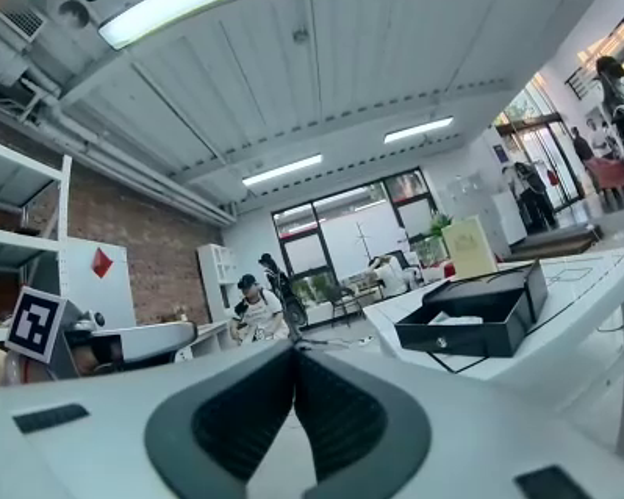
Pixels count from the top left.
(1) Which object has the greater depth, pixel <494, 127> or pixel <139, 135>? Reply in plain English.
Solution: pixel <494, 127>
(2) farther from camera: pixel <413, 233> or pixel <230, 75>? Reply in plain English.
Solution: Pixel <413, 233> lies farther out.
(3) Please tell me whether pixel <316, 64> or pixel <174, 21> is farther from the camera. Reply in plain English.
Solution: Pixel <316, 64> is the farther one.
(4) Checking: how far is pixel <398, 257> from my camera right now? Reply in plain English.
Solution: 13.5 ft from the camera.
